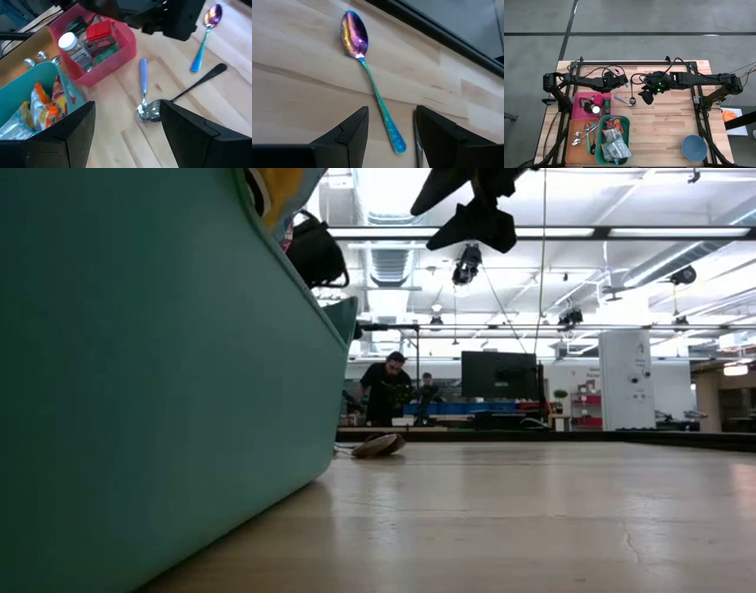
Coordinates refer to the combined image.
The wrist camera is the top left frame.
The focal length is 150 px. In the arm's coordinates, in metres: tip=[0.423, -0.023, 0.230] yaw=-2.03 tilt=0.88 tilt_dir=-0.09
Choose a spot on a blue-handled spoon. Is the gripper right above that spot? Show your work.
Blue-handled spoon: at (143, 84)
Spot straight below the gripper: (168, 138)
Offset right in the picture ≈ -0.041 m
Offset up in the picture ≈ 0.125 m
Picture right, in the arm's axes = (cos(yaw), sin(yaw)) = (cos(-2.03), sin(-2.03)) = (-0.443, -0.896)
Picture up, in the arm's axes = (-sin(yaw), cos(yaw)) = (0.896, -0.443)
Move = offset right * picture right + offset up * picture up = -0.041 * (-0.443, -0.896) + 0.125 * (0.896, -0.443) = (0.130, -0.019) m
Goal = tip + move = (0.423, -0.023) + (0.130, -0.019) = (0.553, -0.042) m
Distance to move = sqrt(0.130^2 + (-0.019)^2) = 0.131 m
Lined up (within 0.02 m)? 0.131 >= 0.02, so no
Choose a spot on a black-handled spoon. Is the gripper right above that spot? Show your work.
Black-handled spoon: at (192, 86)
Spot straight below the gripper: (168, 138)
Offset right in the picture ≈ 0.063 m
Offset up in the picture ≈ 0.105 m
Picture right, in the arm's axes = (cos(yaw), sin(yaw)) = (cos(-2.03), sin(-2.03)) = (-0.443, -0.896)
Picture up, in the arm's axes = (-sin(yaw), cos(yaw)) = (0.896, -0.443)
Move = offset right * picture right + offset up * picture up = 0.063 * (-0.443, -0.896) + 0.105 * (0.896, -0.443) = (0.066, -0.103) m
Goal = tip + move = (0.423, -0.023) + (0.066, -0.103) = (0.489, -0.126) m
Distance to move = sqrt(0.066^2 + (-0.103)^2) = 0.122 m
Lined up (within 0.02 m)? 0.122 >= 0.02, so no
